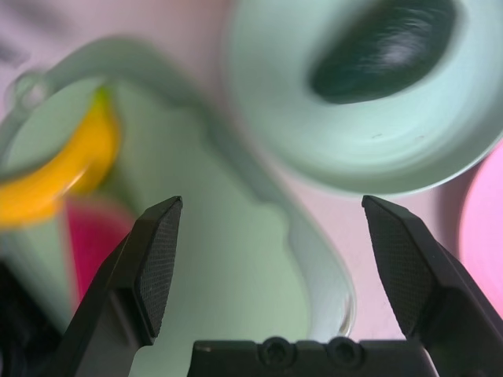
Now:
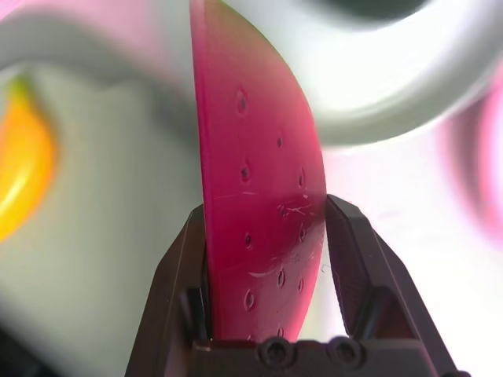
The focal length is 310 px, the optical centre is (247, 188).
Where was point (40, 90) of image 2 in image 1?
[112, 99]
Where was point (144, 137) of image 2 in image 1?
[192, 154]
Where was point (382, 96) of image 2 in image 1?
[392, 161]
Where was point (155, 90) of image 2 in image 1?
[209, 119]
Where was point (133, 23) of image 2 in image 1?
[203, 62]
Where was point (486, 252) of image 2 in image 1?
hidden
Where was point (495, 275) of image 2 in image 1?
hidden
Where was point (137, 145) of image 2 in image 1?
[184, 160]
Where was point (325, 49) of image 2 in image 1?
[354, 116]
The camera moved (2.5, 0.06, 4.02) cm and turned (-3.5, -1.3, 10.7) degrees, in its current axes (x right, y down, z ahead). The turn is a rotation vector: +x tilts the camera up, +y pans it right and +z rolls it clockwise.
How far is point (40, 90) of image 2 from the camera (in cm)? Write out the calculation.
Same point in image 1: (112, 99)
Lens distortion: small
With the camera's turn undone = (112, 99) rotated by (3.5, 1.3, -10.7) degrees = (102, 106)
Disparity in x = 102 - 40 = 62 px
Pixels from centre = 102 - 247 = -145 px
Depth = (focal length · move right - pixels from centre · move ahead) / disparity = (310 · 2.5 - (-145) · 4.02) / 62 = (775 - (-582.9)) / 62 = 1357.9 / 62 = 21.9 cm
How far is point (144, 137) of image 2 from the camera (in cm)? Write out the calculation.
Same point in image 1: (192, 154)
Lens distortion: small
With the camera's turn undone = (192, 154) rotated by (3.5, 1.3, -10.7) degrees = (192, 145)
Disparity in x = 192 - 144 = 48 px
Pixels from centre = 192 - 247 = -55 px
Depth = (focal length · move right - pixels from centre · move ahead) / disparity = (310 · 2.5 - (-55) · 4.02) / 48 = (775 - (-221.1)) / 48 = 996.1 / 48 = 20.8 cm
